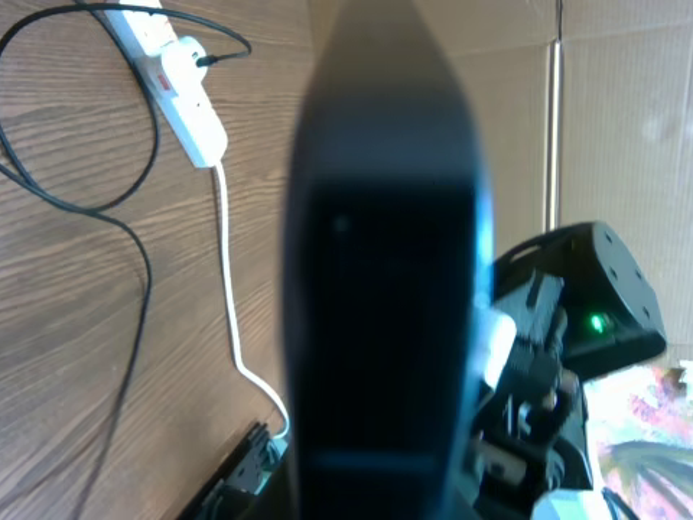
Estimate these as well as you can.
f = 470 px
what is distance of the cardboard wall located at (630, 100) to the camera
1. 78.9 cm
2. 152.5 cm
Answer: 1
what is distance of the socket located at (186, 88) to the camera
1. 23.9 cm
2. 11.1 cm
3. 51.6 cm
Answer: 3
what is distance of pixel (609, 149) to the camera
1. 735.9 cm
2. 82.1 cm
3. 354.2 cm
4. 170.5 cm
Answer: 2
what is distance of pixel (263, 45) to the camera
1. 36.2 cm
2. 74.9 cm
Answer: 2
what is distance of pixel (48, 139) to the camera
1. 41.7 cm
2. 74.4 cm
Answer: 1
